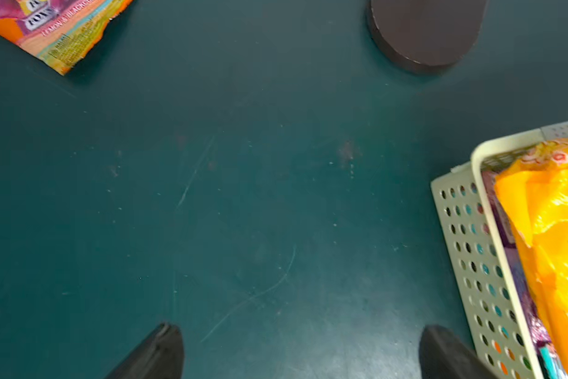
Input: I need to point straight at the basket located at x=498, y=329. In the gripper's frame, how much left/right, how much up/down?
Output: 15.1 centimetres to the right; 12.2 centimetres down.
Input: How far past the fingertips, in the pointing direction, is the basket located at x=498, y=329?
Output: 9.6 centimetres.
